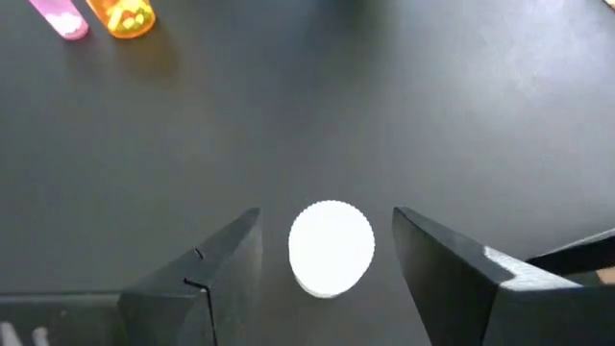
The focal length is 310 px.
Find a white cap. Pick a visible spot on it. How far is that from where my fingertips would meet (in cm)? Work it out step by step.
Where the fingertips would meet: pixel (336, 224), depth ≈ 10.9 cm
White cap: pixel (332, 234), depth ≈ 11.8 cm
Forward = object depth - fingertip depth = 11.8 - 10.9 = 0.9 cm
Right of the fingertips ≈ -0.1 cm
Down from the fingertips ≈ 0.6 cm
Distance = √(forward² + right² + down²) = √(0.9² + (-0.1)² + 0.6²) = 1.1 cm
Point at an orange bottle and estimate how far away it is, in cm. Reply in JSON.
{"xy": [127, 15], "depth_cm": 23.7}
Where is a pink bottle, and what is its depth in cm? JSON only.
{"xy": [71, 27], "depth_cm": 24.1}
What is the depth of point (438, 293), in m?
0.078
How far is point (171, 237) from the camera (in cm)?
17.7
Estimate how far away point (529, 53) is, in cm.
23.7
